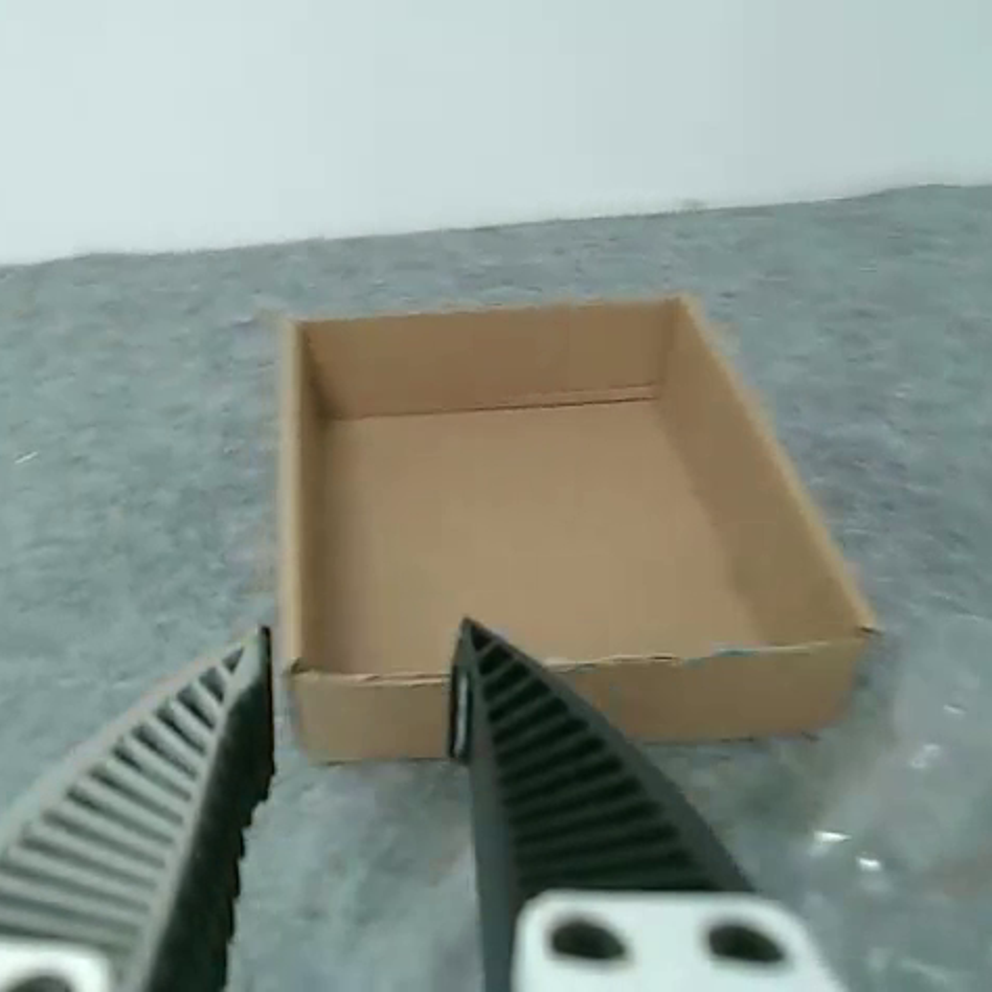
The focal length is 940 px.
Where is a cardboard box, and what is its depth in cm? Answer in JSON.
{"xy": [557, 474], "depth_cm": 38.6}
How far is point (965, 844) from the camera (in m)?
0.264
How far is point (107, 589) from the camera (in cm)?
34.7
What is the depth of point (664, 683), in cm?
27.0
